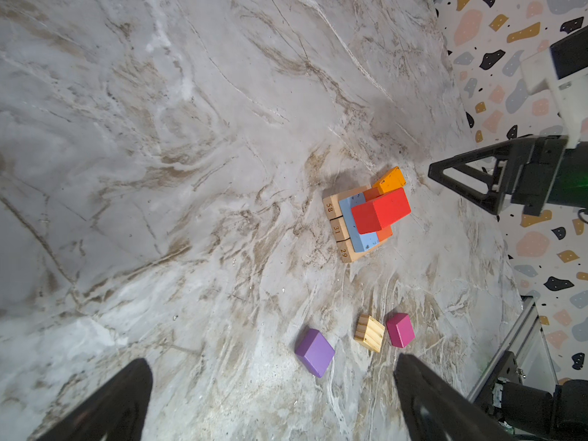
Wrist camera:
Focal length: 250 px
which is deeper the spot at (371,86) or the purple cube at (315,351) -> spot at (371,86)
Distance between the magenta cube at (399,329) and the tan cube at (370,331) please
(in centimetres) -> 5.4
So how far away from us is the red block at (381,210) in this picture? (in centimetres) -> 26.6
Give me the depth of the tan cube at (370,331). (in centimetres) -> 29.0
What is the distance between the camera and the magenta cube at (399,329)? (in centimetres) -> 31.9
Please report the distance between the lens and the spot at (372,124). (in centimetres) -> 39.2
